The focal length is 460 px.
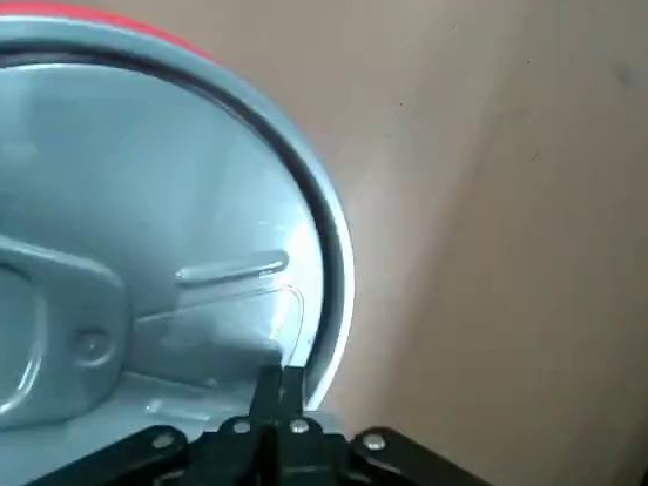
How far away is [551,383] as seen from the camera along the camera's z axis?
0.641 m

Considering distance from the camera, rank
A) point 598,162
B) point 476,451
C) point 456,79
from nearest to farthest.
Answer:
point 456,79 → point 598,162 → point 476,451

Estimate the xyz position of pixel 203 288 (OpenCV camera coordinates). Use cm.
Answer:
(-3.6, 1.3, 13.4)

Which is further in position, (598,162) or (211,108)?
(598,162)

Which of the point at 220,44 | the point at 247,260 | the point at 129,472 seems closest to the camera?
the point at 129,472

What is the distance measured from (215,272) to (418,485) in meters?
0.078

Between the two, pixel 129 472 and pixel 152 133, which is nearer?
pixel 129 472

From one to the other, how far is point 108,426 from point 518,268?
493mm

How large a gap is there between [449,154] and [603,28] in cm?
22.7

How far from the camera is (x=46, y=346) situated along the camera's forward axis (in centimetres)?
12.0

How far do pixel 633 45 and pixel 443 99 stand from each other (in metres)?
0.268

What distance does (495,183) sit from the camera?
1.553 feet

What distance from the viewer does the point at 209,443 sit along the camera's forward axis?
0.338 feet

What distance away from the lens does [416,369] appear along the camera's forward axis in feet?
1.645

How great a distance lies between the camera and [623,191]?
1.912 ft

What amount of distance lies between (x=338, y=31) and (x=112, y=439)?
1.036 feet

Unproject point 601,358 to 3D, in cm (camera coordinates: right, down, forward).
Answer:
(41.1, 17.1, 68.4)

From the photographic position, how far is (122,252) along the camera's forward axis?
4.81 inches

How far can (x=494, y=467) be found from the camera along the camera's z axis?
2.099 feet

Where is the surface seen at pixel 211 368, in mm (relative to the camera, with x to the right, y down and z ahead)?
(-35, 39, 142)

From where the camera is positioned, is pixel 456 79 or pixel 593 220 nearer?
pixel 456 79

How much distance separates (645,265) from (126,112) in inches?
29.53

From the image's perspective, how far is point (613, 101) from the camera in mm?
521
